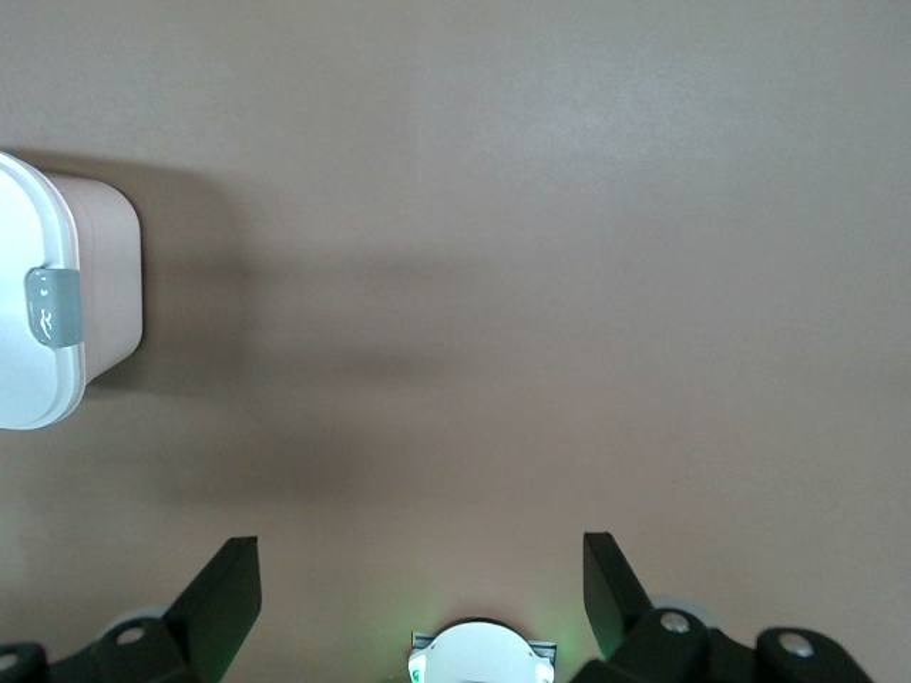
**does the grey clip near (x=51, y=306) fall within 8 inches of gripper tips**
no

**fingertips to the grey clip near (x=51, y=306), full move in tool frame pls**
12.3 inches left / 2.3 inches up / 11.2 inches forward

